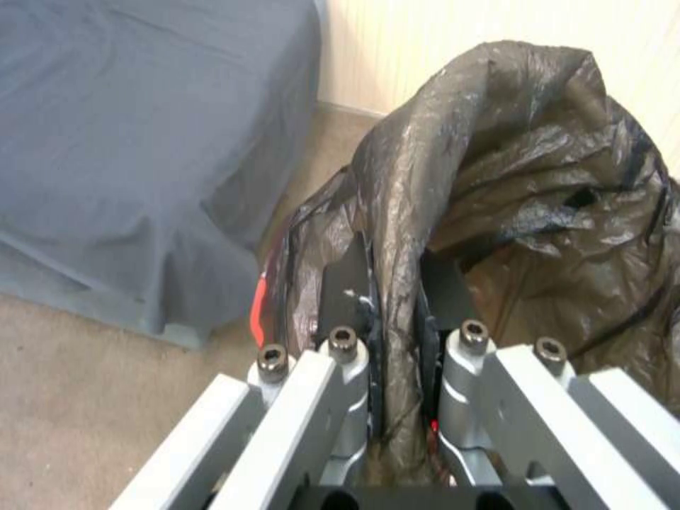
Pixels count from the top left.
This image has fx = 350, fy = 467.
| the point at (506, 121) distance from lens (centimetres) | 17 |
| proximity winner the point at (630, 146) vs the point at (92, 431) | point at (630, 146) |
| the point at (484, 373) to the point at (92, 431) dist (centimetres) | 65 |
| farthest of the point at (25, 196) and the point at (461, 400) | point at (25, 196) |
